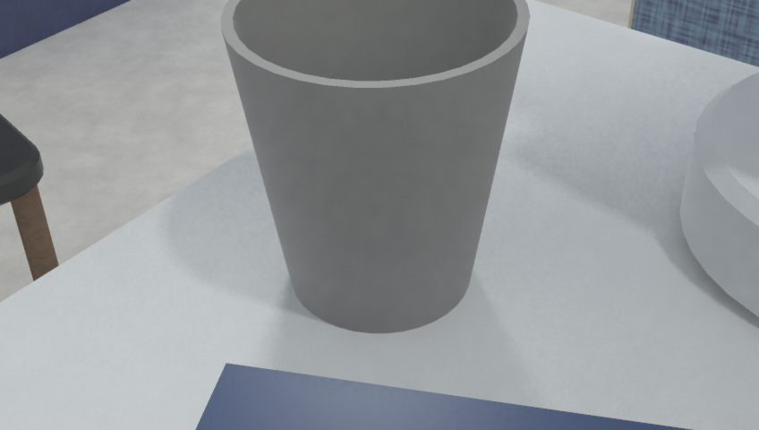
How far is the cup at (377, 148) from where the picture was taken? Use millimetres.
236 millimeters.

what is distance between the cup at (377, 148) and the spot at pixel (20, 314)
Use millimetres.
That's roughly 125 millimeters.

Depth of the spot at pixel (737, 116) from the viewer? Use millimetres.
Close to 306 millimeters.

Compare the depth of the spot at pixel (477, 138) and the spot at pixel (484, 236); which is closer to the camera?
The spot at pixel (477, 138) is in front.

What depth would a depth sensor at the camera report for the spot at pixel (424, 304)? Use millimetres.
The spot at pixel (424, 304) sits about 279 millimeters away.

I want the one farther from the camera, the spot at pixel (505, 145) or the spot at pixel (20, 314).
The spot at pixel (505, 145), it's more distant.

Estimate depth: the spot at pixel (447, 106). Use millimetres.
Estimated at 232 millimeters.

